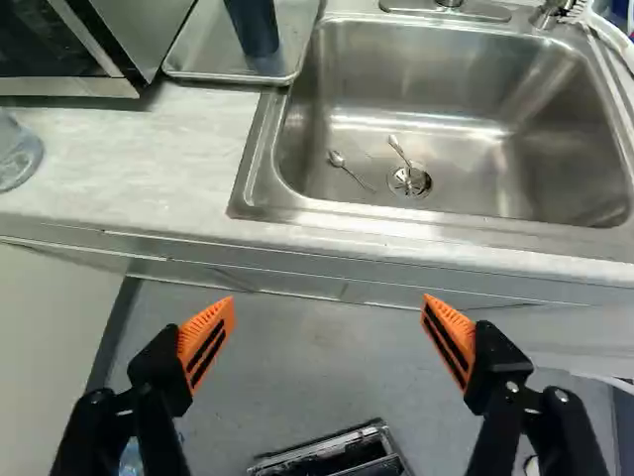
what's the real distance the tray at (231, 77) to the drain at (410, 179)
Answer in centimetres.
They're about 42.6cm apart.
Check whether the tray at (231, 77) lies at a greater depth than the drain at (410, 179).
no
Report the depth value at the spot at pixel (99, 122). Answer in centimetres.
39.1cm, roughly.
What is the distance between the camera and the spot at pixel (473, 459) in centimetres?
Roughly 7.9cm from the viewpoint.
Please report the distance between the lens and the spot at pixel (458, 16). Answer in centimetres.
Roughly 42.5cm from the viewpoint.
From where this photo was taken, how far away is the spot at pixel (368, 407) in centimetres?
Looks like 92.1cm.
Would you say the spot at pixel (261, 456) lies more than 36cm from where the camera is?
yes
